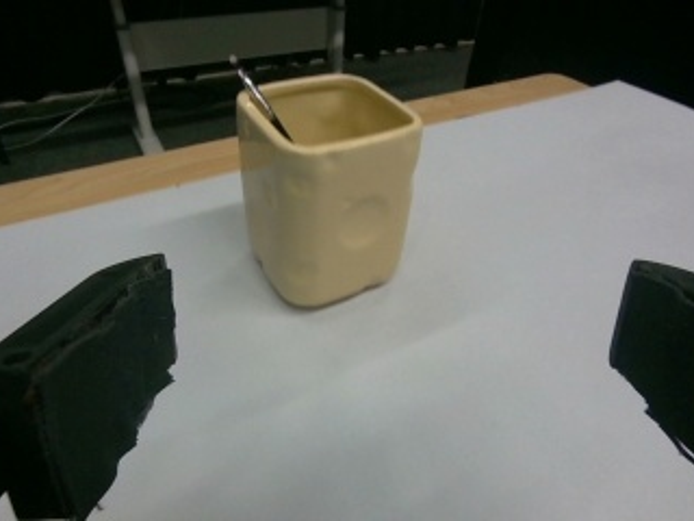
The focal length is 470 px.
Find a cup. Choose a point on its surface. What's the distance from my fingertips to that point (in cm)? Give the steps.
Where the fingertips would meet: pixel (389, 292), depth ≈ 11.4 cm
Cup: pixel (328, 179), depth ≈ 22.4 cm
Ahead = object depth - fingertip depth = 22.4 - 11.4 = 11.0 cm
Right of the fingertips ≈ -1.9 cm
Down from the fingertips ≈ -4.6 cm
Total distance = sqrt(ahead^2 + right^2 + down^2) = sqrt(11.0^2 + (-1.9)^2 + (-4.6)^2) = 12.1 cm
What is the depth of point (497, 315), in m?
0.296
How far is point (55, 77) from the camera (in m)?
1.821
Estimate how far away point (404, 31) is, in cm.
237.6
